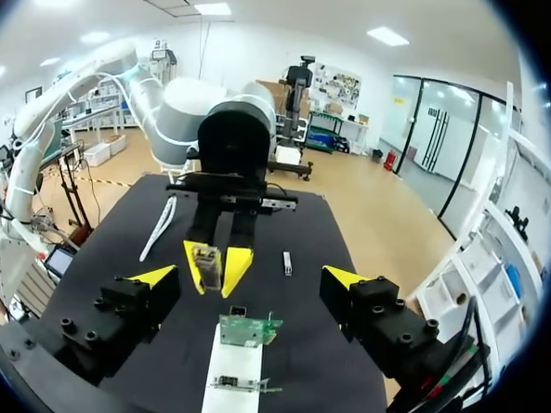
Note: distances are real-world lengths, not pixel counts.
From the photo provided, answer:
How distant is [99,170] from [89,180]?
0.931 ft

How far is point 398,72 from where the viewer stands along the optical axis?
3.360 meters

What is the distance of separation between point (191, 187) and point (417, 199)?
3857mm

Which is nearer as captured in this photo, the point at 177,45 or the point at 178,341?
the point at 178,341

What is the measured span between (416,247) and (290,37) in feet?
14.012

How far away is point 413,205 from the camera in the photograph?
2633mm

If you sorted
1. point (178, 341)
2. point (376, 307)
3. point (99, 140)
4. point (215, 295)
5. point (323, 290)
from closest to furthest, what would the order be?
point (376, 307), point (323, 290), point (178, 341), point (215, 295), point (99, 140)

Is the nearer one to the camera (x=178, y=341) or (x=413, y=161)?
(x=178, y=341)

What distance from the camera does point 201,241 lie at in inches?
6.02

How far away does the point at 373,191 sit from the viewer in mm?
2705

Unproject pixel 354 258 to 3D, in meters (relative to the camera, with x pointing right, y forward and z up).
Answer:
(0.677, 1.535, -0.442)

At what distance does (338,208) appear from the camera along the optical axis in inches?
84.34

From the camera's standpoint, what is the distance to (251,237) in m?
0.163

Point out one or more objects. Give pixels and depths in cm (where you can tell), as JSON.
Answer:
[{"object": "held module", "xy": [209, 259], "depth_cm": 11.9}, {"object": "holder", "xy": [233, 384]}]

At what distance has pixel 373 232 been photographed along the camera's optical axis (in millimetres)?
1886

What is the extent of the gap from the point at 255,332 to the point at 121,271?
0.317 metres

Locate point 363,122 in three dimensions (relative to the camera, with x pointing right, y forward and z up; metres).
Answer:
(2.197, 4.122, 2.021)

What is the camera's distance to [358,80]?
3.536m
